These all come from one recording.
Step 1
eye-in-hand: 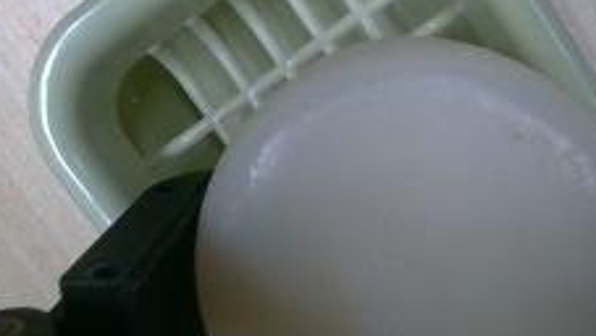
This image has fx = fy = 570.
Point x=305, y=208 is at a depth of 6.9 centimetres.
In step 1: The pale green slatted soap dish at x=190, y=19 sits 10.3 centimetres from the camera.
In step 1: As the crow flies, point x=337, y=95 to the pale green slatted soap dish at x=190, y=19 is 4.6 centimetres.
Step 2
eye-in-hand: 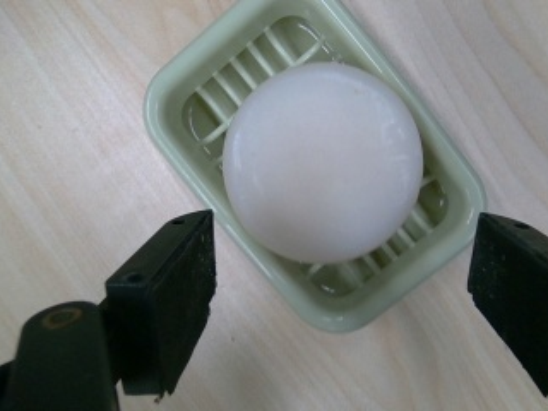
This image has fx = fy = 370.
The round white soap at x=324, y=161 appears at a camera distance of 11.3 centimetres.
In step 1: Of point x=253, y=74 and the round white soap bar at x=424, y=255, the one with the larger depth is point x=253, y=74.
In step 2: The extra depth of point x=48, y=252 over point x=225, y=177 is 6.3 centimetres.
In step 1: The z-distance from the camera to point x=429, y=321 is 7.0 centimetres.
